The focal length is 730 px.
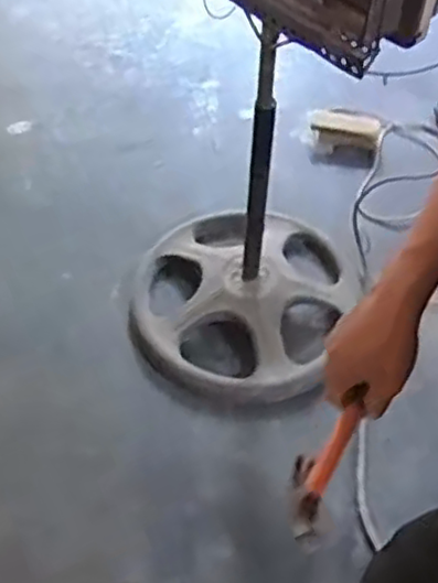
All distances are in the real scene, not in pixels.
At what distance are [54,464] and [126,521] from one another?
0.607 ft

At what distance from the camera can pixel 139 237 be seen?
1.707 meters

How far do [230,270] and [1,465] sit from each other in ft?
1.804

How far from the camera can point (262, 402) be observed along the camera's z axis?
1438 mm

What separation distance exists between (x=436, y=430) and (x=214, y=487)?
0.445 meters

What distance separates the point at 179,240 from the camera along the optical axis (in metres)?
1.646

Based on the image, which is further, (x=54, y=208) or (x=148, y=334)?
(x=54, y=208)

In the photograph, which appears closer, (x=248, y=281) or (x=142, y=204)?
(x=248, y=281)

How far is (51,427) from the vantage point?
57.32 inches

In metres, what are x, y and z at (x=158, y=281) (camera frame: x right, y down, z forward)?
(-0.126, -0.024, 1.587)

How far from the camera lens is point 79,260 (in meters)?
1.686

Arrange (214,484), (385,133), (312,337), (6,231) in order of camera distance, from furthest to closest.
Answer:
1. (385,133)
2. (6,231)
3. (312,337)
4. (214,484)

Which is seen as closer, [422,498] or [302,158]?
[422,498]

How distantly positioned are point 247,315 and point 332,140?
62.3 cm

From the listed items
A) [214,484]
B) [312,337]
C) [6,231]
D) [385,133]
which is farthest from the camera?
[385,133]

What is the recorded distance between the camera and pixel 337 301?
1.538 meters

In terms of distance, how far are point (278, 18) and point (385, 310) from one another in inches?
23.97

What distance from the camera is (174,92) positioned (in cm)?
199.0

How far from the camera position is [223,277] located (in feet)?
5.011

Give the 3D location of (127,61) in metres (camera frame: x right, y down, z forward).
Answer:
(-0.262, -0.663, 2.089)

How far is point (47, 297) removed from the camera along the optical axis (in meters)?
1.645

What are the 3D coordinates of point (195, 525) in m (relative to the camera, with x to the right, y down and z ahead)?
(-0.035, 0.390, 1.299)

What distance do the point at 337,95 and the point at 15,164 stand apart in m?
0.864
